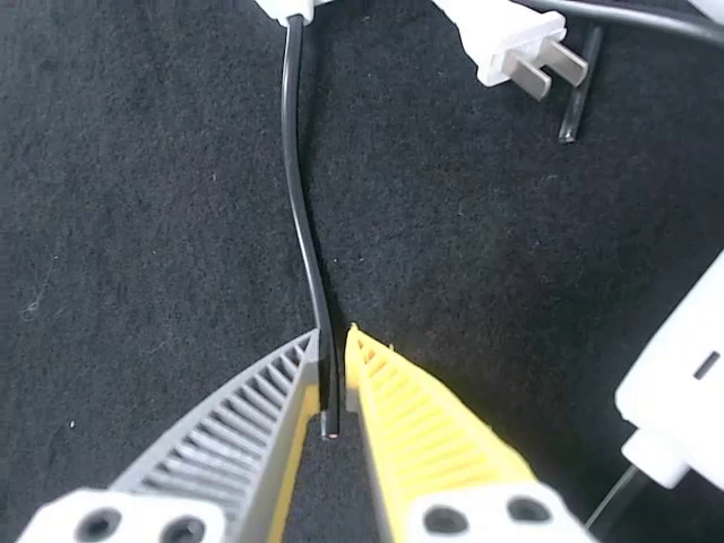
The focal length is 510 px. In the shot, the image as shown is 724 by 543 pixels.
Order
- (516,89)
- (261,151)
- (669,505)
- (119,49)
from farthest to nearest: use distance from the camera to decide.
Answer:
(119,49) > (261,151) > (516,89) > (669,505)

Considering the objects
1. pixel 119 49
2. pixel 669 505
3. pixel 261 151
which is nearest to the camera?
pixel 669 505

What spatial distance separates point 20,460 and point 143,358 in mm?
55

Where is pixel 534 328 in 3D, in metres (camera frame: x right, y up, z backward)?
(0.036, -0.012, -0.106)

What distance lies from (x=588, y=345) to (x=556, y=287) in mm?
13

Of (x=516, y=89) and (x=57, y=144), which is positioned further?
(x=57, y=144)

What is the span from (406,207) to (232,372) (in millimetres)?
61

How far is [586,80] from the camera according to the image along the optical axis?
0.108 meters

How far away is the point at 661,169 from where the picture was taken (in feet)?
0.333

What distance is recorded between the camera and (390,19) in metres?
0.129

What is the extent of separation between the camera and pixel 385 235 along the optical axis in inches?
4.77

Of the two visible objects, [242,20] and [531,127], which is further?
[242,20]

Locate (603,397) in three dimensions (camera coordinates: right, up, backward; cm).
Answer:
(4.7, -2.5, -10.0)

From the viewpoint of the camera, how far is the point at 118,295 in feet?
0.490

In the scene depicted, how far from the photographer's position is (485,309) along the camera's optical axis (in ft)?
0.362

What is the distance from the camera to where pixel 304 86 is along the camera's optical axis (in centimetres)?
13.6

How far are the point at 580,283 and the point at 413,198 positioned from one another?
41 millimetres

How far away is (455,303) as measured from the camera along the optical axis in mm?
113

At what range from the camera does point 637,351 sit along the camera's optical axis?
9.9 centimetres

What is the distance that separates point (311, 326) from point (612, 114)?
8.1cm

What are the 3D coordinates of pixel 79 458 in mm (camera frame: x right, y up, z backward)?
(-80, -53, -146)

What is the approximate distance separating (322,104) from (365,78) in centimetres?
1.3
